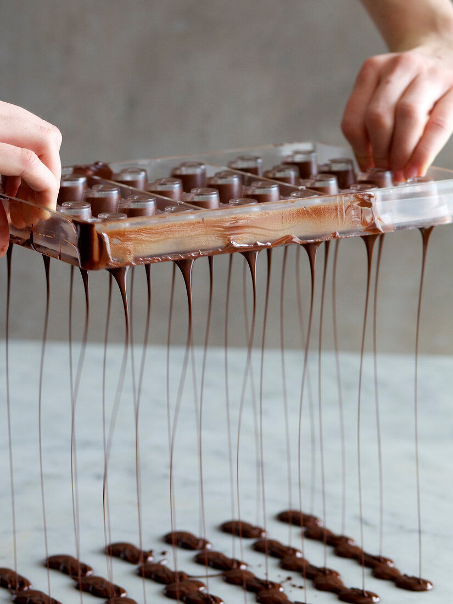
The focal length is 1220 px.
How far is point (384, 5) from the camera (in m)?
1.027
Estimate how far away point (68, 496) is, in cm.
107.1
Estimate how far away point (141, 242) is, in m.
0.762
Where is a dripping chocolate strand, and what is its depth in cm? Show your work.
Pixel: (369, 259)
Endpoints: (362, 587), (369, 235)
Size in pixels = √((369 - 362)² + (587 - 235)²) = 352 px
Real size ≈ 25.0 cm
Distance from the camera = focal length × real size / size in pixels = 1220 × 25.0 / 352 = 86.6 cm
